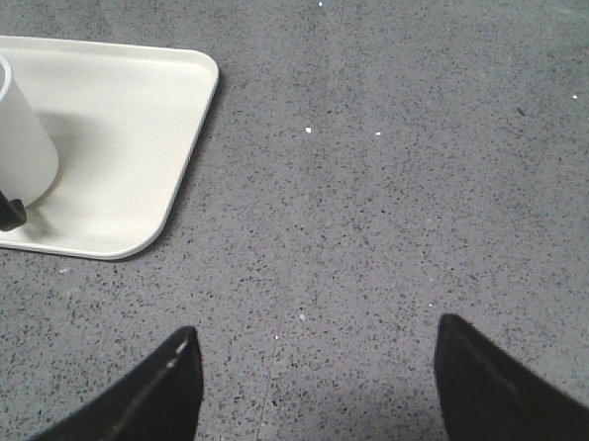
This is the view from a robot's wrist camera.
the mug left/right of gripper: left
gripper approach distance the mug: 245 millimeters
